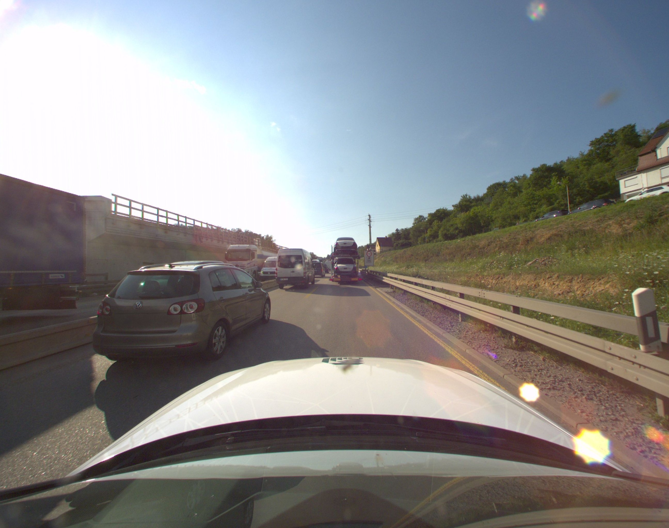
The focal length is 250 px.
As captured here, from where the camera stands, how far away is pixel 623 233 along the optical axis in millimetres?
18616

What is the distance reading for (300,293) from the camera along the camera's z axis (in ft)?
45.8

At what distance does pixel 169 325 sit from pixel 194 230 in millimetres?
26958

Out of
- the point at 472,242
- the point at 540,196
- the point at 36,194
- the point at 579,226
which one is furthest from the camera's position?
the point at 540,196

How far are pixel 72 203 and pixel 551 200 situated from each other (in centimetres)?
7716

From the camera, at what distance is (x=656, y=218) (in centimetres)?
1872

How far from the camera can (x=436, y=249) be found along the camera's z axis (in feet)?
160

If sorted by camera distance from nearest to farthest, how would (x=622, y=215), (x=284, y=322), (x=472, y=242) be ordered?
(x=284, y=322) → (x=622, y=215) → (x=472, y=242)

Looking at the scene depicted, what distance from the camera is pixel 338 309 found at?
28.1 feet

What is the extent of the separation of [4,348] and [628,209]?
1488 inches

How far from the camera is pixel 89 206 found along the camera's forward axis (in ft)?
28.8

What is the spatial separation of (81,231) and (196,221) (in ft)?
65.4

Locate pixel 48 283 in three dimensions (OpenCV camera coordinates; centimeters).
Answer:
(-874, 61, 753)

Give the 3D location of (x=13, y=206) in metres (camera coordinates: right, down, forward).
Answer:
(-8.76, -1.48, 6.73)

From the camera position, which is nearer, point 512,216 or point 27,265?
point 27,265

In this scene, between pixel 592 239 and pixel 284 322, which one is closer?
pixel 284 322

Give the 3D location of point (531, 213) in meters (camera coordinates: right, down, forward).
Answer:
(42.87, -10.71, 55.72)

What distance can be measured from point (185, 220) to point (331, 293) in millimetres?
19812

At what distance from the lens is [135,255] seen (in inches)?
802

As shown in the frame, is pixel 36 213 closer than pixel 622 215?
Yes

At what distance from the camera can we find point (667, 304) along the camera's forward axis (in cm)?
532

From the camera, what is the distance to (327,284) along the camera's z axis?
2020 centimetres

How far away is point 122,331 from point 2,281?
7.13 meters
